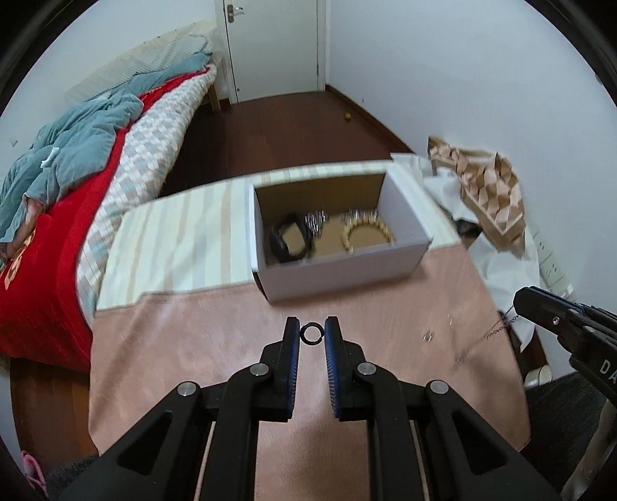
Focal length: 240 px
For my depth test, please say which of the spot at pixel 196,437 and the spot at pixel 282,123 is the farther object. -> spot at pixel 282,123
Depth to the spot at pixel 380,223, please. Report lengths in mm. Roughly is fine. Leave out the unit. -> 318
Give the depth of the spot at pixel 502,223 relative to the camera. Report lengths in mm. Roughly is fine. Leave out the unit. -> 551
